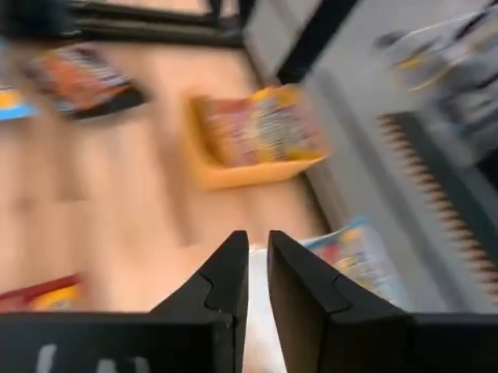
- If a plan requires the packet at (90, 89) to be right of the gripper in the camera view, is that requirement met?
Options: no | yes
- no
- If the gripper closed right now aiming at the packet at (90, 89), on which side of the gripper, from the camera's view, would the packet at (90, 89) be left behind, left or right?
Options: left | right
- left
